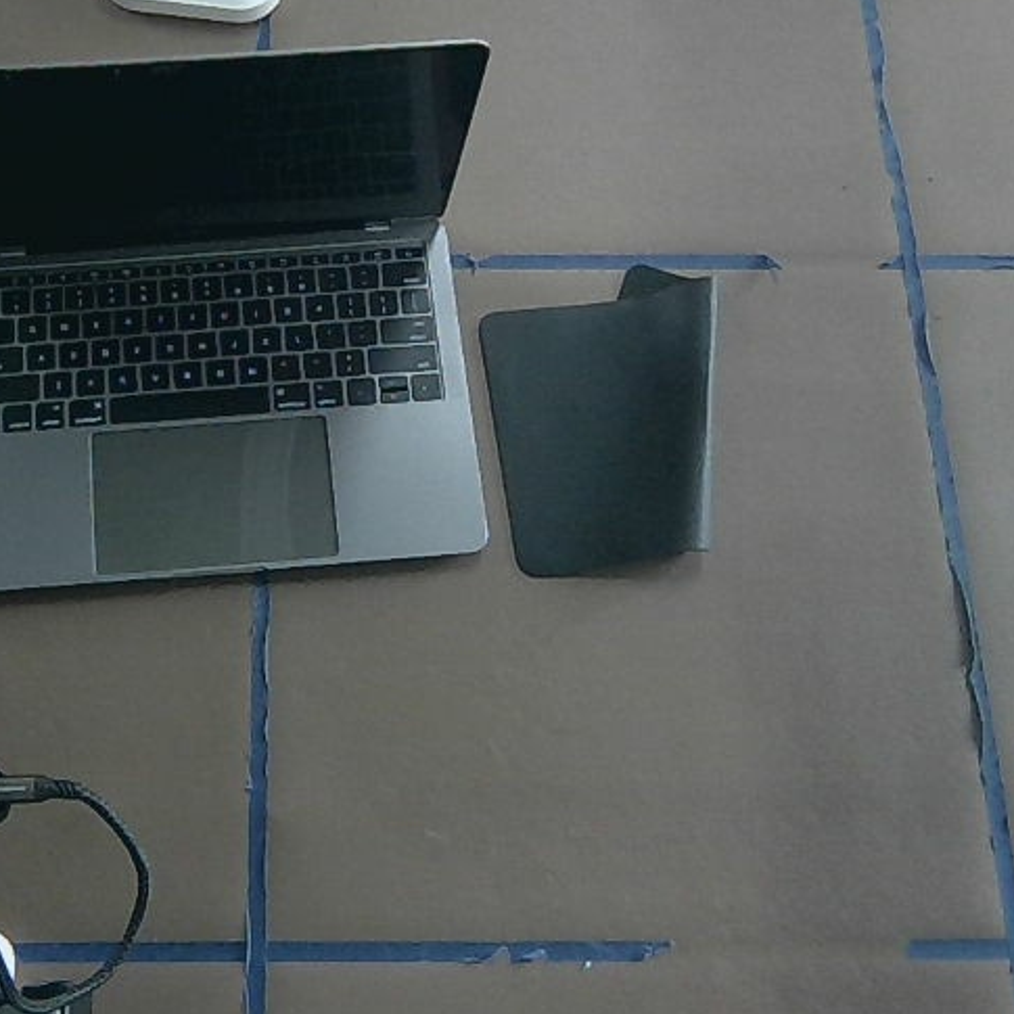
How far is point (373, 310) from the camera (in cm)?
87.8
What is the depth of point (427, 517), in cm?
82.9
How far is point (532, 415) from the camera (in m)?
0.860
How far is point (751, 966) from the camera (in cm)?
75.8
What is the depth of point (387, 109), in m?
0.911
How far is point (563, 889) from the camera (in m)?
0.767
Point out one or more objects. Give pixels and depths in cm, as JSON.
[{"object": "grey laptop", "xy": [254, 266], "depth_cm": 88.8}]
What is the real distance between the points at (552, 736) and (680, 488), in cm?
15.9
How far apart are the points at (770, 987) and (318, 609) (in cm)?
30.6
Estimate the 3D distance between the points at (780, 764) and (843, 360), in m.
0.251
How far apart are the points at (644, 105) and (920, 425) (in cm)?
26.3
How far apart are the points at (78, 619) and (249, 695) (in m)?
0.106
